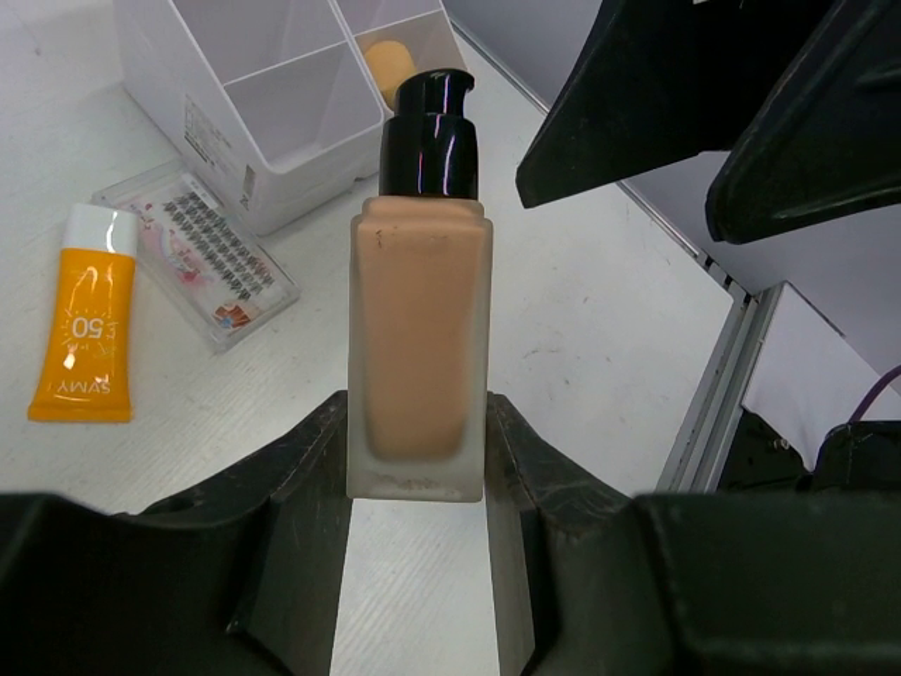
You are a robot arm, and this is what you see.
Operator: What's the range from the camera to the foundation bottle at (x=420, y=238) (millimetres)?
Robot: It's roughly 119 millimetres from the lens.
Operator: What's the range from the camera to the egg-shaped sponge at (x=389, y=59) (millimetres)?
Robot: It's roughly 357 millimetres from the lens.
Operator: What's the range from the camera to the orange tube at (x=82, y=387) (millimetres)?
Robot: It's roughly 280 millimetres from the lens.
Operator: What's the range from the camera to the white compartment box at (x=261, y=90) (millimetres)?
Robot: It's roughly 315 millimetres from the lens.
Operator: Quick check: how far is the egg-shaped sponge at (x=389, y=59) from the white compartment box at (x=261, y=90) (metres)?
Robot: Approximately 0.090 metres.
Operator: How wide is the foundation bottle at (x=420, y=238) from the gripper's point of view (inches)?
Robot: Something like 1.2 inches.
